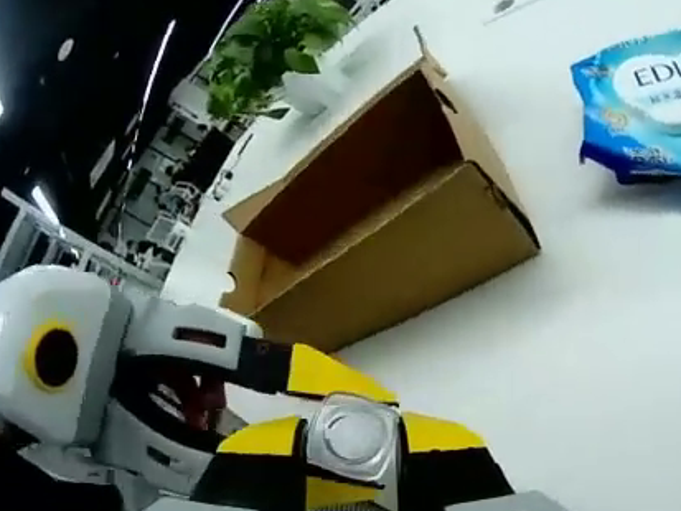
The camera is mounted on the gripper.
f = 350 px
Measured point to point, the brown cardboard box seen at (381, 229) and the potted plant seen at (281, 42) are 23 inches apart.
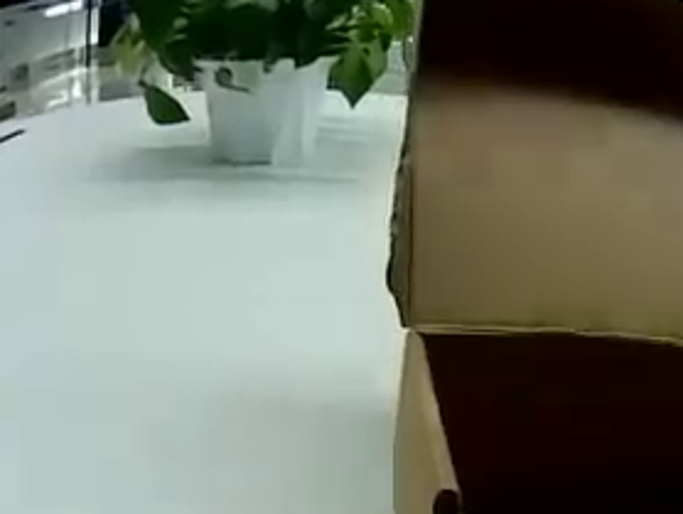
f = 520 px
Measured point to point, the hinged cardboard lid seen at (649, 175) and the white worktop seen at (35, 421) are 13 inches apart.
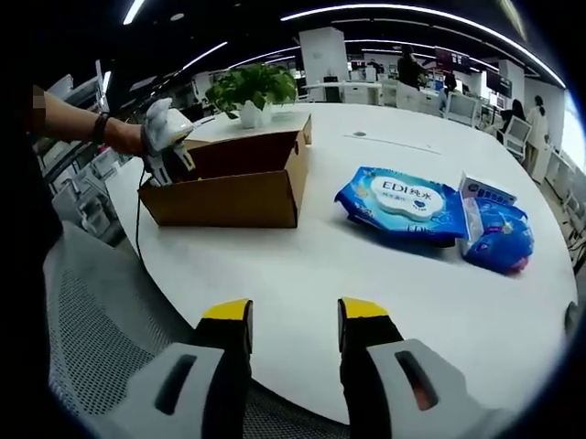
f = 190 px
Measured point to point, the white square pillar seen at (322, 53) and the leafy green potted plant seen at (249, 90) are 203 inches apart.
